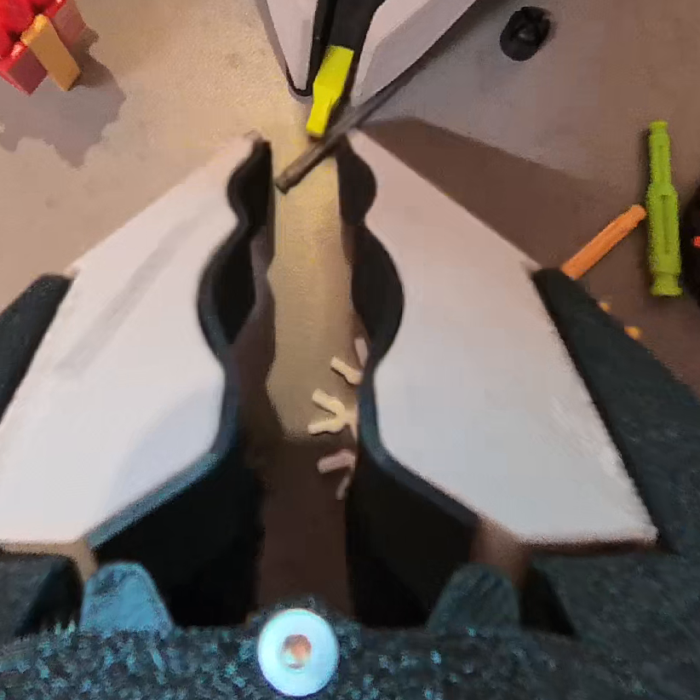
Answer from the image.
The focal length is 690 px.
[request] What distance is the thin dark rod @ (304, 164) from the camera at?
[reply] Around 14.6 cm
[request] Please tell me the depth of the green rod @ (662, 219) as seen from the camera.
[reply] Around 14.4 cm
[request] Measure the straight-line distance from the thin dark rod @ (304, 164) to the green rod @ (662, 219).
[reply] Around 7.6 cm
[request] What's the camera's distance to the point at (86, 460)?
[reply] Around 7.2 cm
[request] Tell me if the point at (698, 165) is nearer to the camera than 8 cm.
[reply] Nope
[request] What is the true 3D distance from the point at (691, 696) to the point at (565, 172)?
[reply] Around 11.2 cm
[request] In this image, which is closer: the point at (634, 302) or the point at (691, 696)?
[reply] The point at (691, 696)
